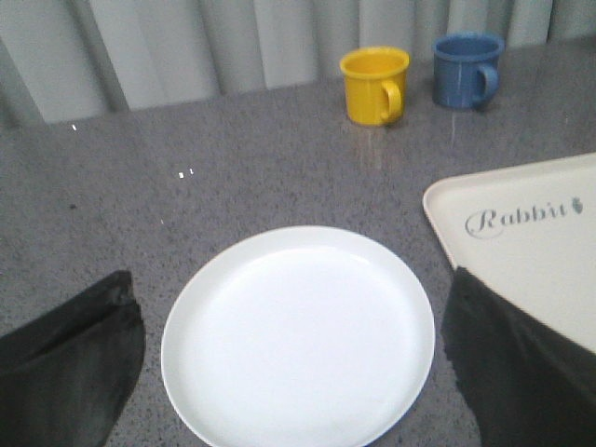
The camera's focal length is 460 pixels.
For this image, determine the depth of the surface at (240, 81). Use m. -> 0.656
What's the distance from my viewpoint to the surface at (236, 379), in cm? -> 31.4
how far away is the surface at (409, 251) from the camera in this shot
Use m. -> 0.380
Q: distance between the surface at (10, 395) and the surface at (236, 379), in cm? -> 26.9
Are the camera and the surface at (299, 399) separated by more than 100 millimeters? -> Yes.
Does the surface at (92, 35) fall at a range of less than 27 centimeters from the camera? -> No.
